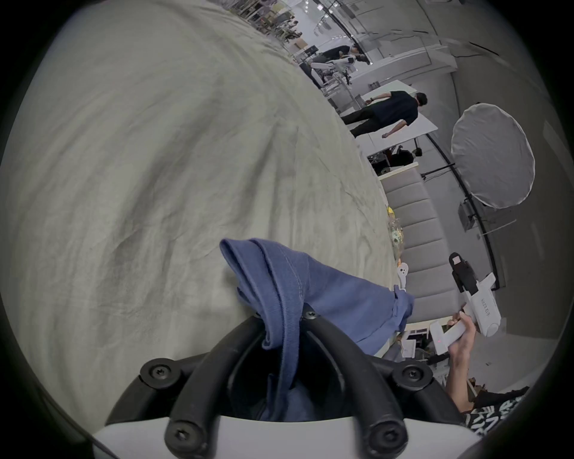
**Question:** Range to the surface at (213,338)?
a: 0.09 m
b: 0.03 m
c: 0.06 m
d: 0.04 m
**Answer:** a

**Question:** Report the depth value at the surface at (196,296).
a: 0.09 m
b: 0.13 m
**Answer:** a

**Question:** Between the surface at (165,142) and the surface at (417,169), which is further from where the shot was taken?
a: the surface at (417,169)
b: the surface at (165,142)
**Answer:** a

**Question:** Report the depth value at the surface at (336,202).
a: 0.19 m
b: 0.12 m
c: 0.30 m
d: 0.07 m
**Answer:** c

